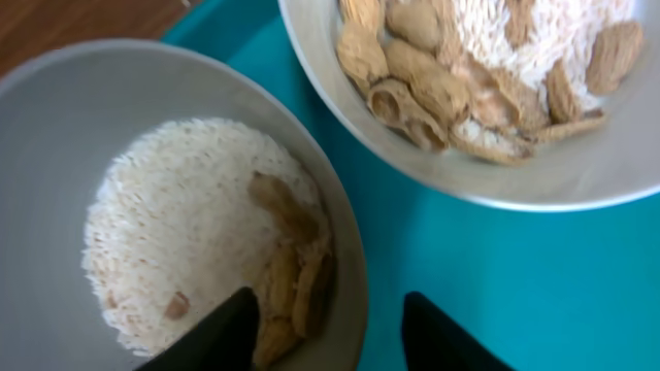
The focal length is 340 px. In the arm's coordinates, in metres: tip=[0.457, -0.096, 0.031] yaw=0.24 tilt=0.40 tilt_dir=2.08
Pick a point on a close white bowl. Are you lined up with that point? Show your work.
Close white bowl: pixel (88, 96)
Spot straight below the gripper: (331, 291)
Gap right in the image ≈ -0.069 m
Gap up in the image ≈ 0.059 m
Image right, in the arm's axes = (cos(yaw), sin(yaw)) = (cos(0.24), sin(0.24)) = (0.971, 0.238)
Image up, in the arm's axes = (-sin(yaw), cos(yaw)) = (-0.238, 0.971)
Move = gap right × image right + gap up × image up = -0.069 × (0.971, 0.238) + 0.059 × (-0.238, 0.971) = (-0.081, 0.041) m
Target = tip + move = (0.457, -0.096) + (-0.081, 0.041) = (0.376, -0.055) m
Distance to move = √((-0.081)² + 0.041²) = 0.091 m
Lined up (within 0.02 m)? 0.091 ≥ 0.02, so no
